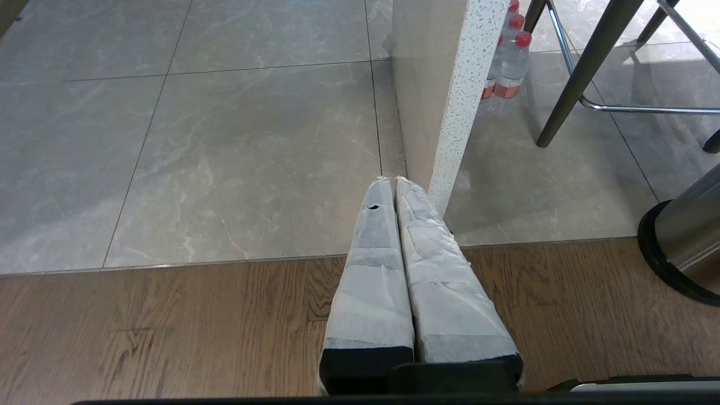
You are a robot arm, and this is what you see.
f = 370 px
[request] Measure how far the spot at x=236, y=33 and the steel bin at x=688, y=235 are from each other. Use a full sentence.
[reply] The distance of the spot at x=236, y=33 from the steel bin at x=688, y=235 is about 129.8 centimetres.
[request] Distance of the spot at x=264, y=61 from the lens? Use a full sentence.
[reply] Looking through the camera, the spot at x=264, y=61 is about 111.1 centimetres away.
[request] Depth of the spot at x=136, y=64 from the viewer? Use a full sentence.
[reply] In camera coordinates, the spot at x=136, y=64 has a depth of 112.5 centimetres.
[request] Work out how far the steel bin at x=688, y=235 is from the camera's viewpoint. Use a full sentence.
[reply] From the lens, the steel bin at x=688, y=235 is about 68.1 centimetres away.
